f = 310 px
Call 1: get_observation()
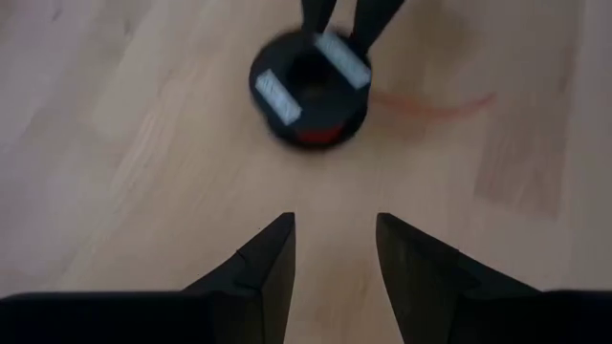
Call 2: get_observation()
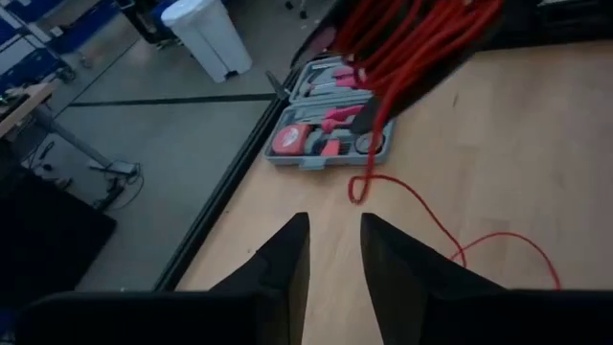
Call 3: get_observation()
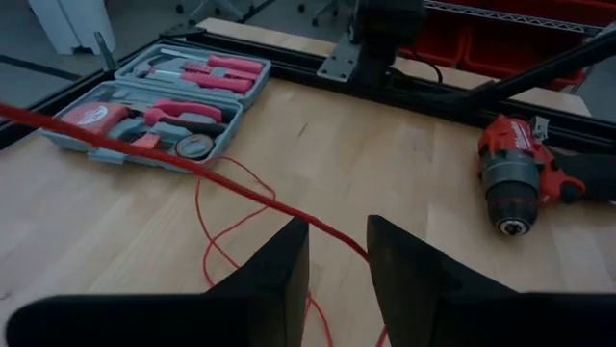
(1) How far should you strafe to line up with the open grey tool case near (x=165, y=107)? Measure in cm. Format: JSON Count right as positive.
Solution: {"right_cm": -19.6}
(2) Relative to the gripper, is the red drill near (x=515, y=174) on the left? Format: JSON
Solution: {"result": false}
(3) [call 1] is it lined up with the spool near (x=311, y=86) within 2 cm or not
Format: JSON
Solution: {"result": false}
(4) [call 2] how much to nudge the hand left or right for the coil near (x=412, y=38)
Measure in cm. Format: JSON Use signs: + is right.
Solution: {"right_cm": 2.2}
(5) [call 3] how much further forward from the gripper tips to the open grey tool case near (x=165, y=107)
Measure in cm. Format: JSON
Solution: {"result_cm": 30.4}
